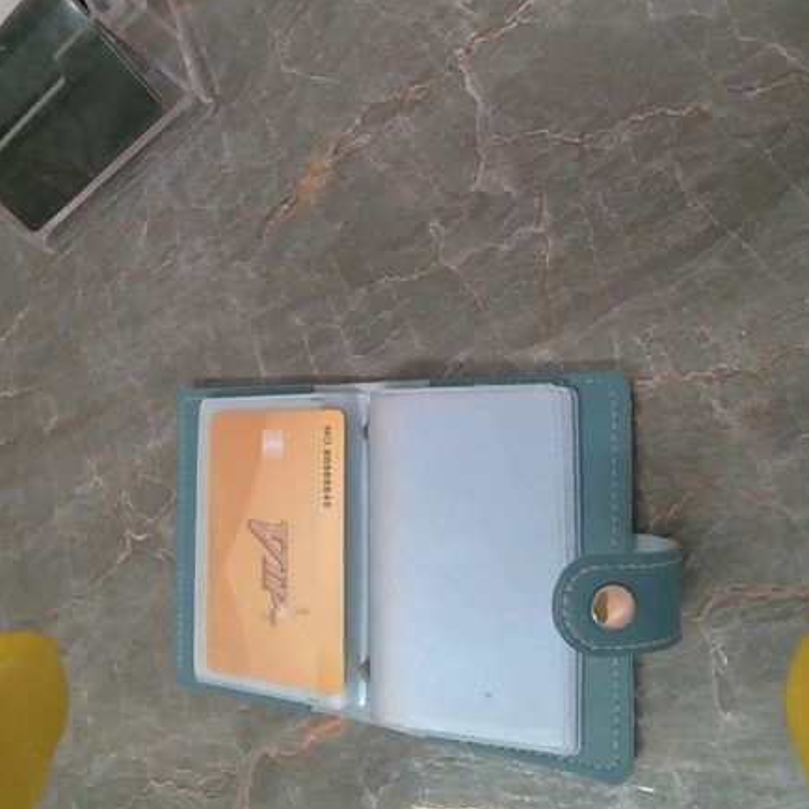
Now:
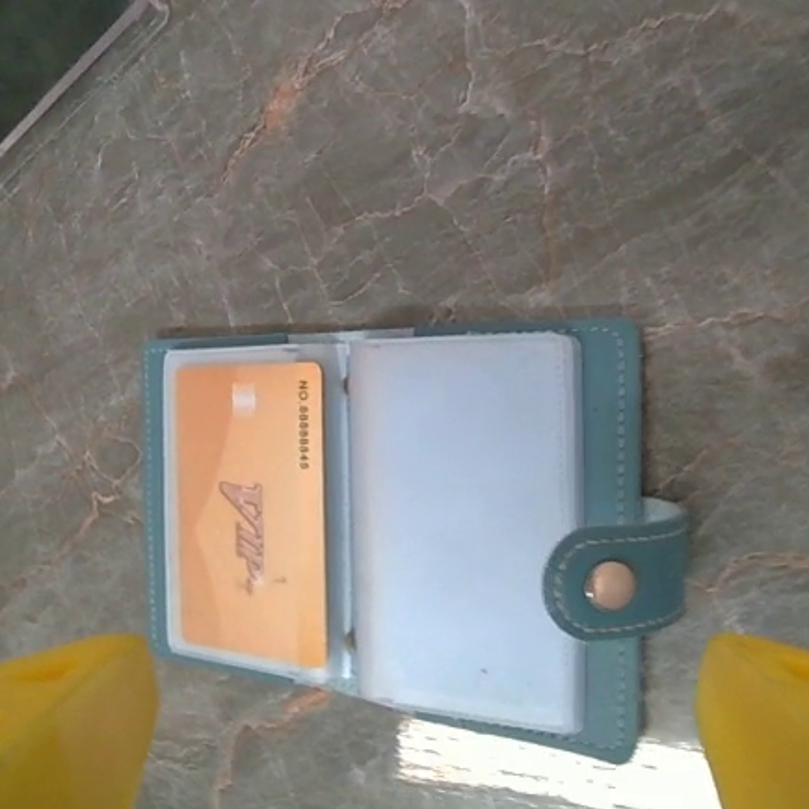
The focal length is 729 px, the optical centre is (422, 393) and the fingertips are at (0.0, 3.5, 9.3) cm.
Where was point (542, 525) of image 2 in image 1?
[545, 558]
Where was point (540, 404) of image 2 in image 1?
[541, 448]
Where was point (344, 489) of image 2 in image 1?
[363, 526]
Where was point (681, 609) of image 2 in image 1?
[679, 632]
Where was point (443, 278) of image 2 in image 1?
[455, 335]
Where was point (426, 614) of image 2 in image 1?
[437, 642]
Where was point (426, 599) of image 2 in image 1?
[437, 628]
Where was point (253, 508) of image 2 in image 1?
[279, 544]
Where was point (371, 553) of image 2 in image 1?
[386, 585]
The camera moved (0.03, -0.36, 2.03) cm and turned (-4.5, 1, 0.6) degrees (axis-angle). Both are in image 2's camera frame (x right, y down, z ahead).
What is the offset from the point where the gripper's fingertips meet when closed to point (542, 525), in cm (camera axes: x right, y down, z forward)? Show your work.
Match in image 1: (545, 558)
Lens distortion: small
With the camera's turn undone = (545, 558) rotated by (4.5, -1, -0.6) degrees = (532, 497)
Shift in y = 497 - 525 = -28 px
Pixels from centre = 497 - 393 = 104 px
Depth = (focal length · move down - pixels from centre · move ahead) / shift = (729 · (-0.36) - 104 · 2.03) / (-28) = (-262.44 - 211.12) / (-28) = -473.56 / (-28) = 16.9 cm
Right of the camera = (x - centre x) · depth / focal length = (542 - 422) · 16.9 / 729 = 2.8 cm
Down from the camera = (y - centre y) · depth / focal length = (525 - 393) · 16.9 / 729 = 3.1 cm
Offset = (right, down, depth) - fingertips = (2.8, 3.1, 16.9) - (0.0, 3.5, 9.3) = (2.8, -0.4, 7.6) cm
Between the fingers? no
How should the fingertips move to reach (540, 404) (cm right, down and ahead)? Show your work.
Match in image 1: (541, 448)
Lens distortion: small
With the camera's turn undone = (541, 448) rotated by (4.5, -1, -0.6) degrees = (528, 389)
Shift in y = 389 - 404 = -15 px
Pixels from centre = 389 - 393 = -4 px
Depth = (focal length · move down - pixels from centre · move ahead) / shift = (729 · (-0.36) - (-4) · 2.03) / (-15) = (-262.44 - (-8.12)) / (-15) = -254.32 / (-15) = 17.0 cm
Right of the camera = (x - centre x) · depth / focal length = (540 - 422) · 17.0 / 729 = 2.8 cm
Down from the camera = (y - centre y) · depth / focal length = (404 - 393) · 17.0 / 729 = 0.3 cm
Offset = (right, down, depth) - fingertips = (2.8, 0.3, 17.0) - (0.0, 3.5, 9.3) = (2.8, -3.2, 7.7) cm
Between the fingers? no
